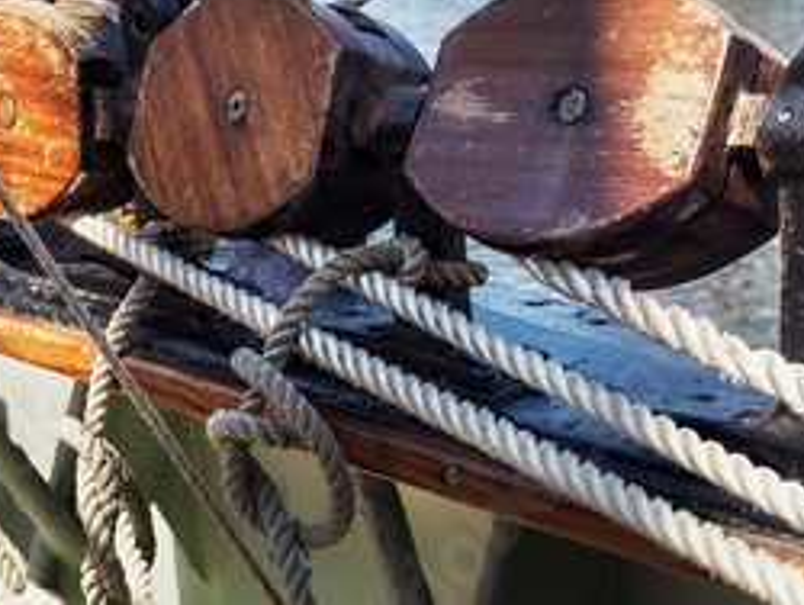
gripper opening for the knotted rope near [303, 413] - 0.12 m
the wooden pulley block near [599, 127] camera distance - 2.19 m
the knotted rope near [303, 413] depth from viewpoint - 2.33 m
